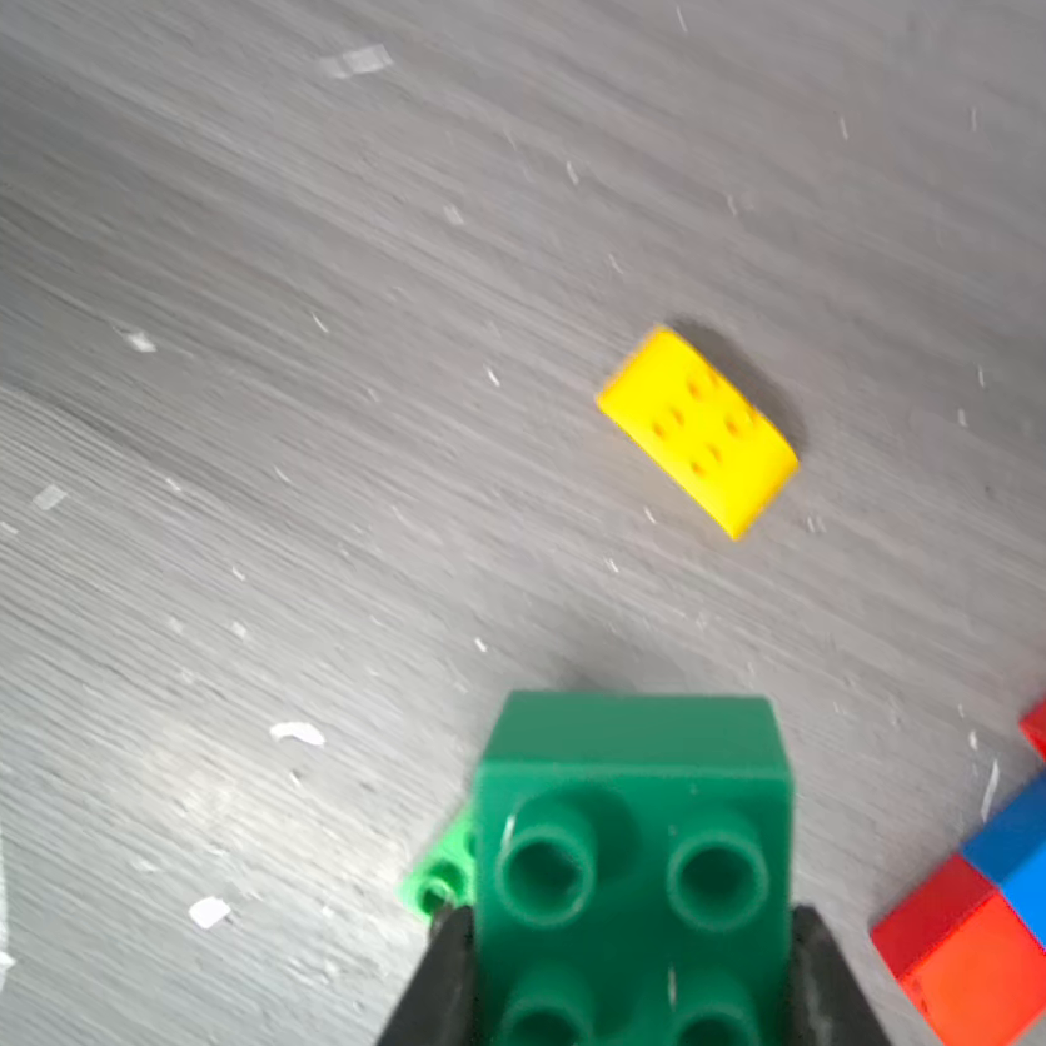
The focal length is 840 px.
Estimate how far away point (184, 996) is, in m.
0.27
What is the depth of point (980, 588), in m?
0.27
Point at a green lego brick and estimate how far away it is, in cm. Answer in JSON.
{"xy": [628, 792], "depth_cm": 8.1}
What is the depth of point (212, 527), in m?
0.28
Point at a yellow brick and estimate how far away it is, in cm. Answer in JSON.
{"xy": [671, 402], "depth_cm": 26.0}
